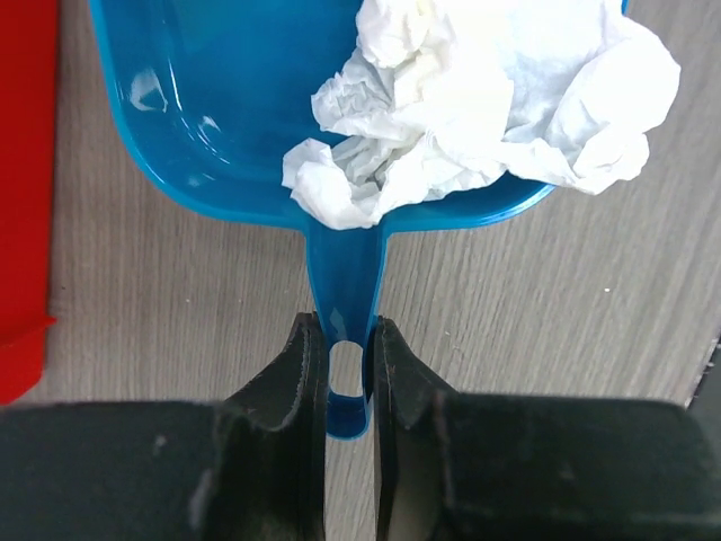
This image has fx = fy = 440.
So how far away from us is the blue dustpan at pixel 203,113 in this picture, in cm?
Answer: Approximately 12cm
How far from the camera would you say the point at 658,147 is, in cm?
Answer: Approximately 19cm
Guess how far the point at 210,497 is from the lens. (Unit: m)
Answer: Approximately 0.03m
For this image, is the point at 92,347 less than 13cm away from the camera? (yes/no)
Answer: No
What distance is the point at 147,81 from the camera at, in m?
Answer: Approximately 0.11m
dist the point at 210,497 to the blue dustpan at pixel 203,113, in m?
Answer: Approximately 0.12m
